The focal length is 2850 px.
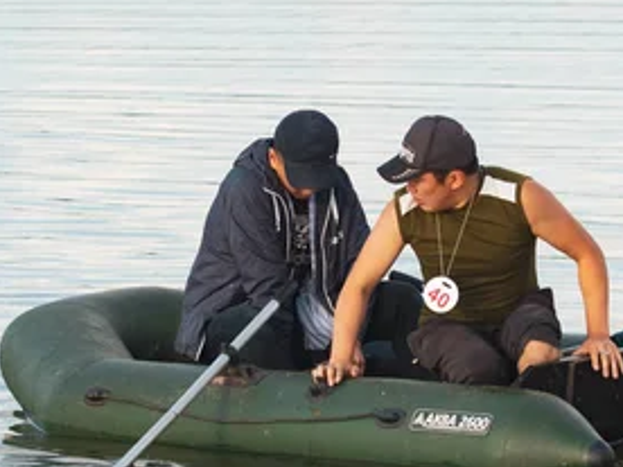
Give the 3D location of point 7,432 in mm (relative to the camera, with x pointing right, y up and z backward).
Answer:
(-1227, -803, -11532)

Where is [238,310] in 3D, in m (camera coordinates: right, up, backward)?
(-0.29, -0.30, -11.22)

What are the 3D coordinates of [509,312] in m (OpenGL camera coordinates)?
(0.74, -0.30, -10.70)

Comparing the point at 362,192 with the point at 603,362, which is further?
the point at 362,192

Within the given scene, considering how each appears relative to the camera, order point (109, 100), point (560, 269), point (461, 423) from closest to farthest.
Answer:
point (461, 423)
point (560, 269)
point (109, 100)

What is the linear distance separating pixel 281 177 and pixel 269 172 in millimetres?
74

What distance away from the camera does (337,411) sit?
34.9 ft

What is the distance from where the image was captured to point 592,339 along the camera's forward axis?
34.0ft

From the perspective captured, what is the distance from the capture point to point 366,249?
10444 millimetres

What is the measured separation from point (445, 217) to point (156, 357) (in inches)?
83.3

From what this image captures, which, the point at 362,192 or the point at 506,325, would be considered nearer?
the point at 506,325

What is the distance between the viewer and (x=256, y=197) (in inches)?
437

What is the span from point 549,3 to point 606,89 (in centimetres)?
996

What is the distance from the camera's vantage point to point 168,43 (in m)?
29.3

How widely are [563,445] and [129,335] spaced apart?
8.30 feet

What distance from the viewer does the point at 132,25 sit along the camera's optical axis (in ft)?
104

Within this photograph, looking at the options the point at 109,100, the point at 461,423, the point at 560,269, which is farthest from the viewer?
the point at 109,100

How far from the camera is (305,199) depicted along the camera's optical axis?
1116 cm

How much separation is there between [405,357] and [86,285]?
12.9ft

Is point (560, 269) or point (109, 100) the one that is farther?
point (109, 100)

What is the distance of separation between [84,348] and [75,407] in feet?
1.24

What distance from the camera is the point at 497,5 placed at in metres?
33.9

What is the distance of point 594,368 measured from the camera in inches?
414
